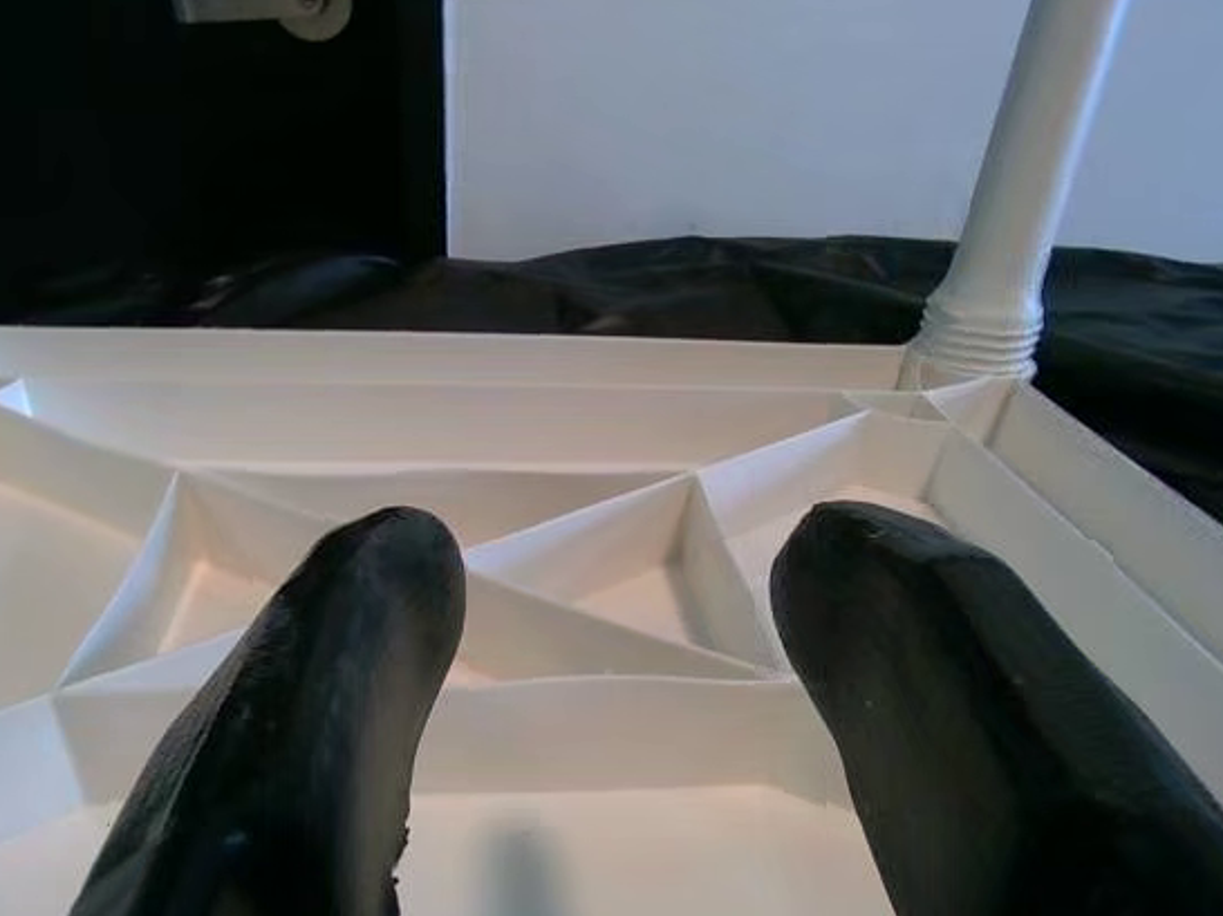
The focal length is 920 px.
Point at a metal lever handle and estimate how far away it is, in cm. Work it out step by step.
Position in the image: (263, 1)
Endpoints: (173, 4), (352, 4)
Apparent size = 352 − 173 = 179 px
True size ≈ 11.5 cm
Depth = focal length × true size ÷ apparent size = 920 × 11.5 ÷ 179 = 59.1 cm
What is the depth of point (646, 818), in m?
0.193
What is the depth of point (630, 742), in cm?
19.8
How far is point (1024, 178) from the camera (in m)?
0.365
